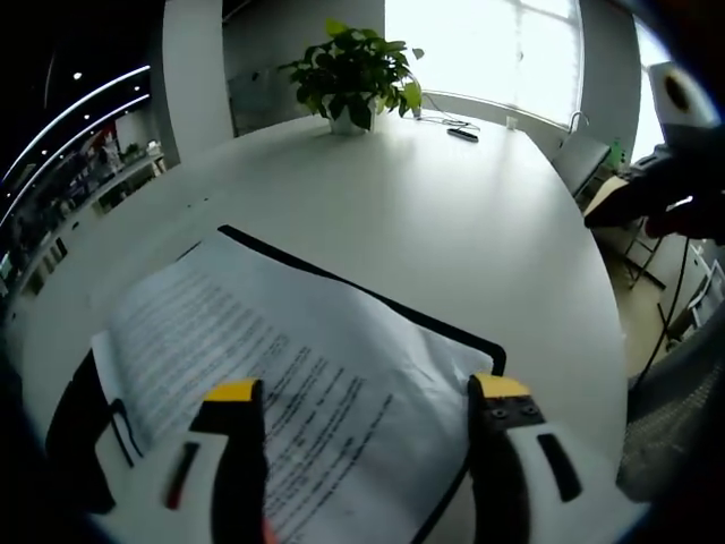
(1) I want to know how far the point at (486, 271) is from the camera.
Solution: 194 millimeters
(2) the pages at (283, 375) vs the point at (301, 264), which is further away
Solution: The point at (301, 264)
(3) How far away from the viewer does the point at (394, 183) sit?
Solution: 328 millimeters
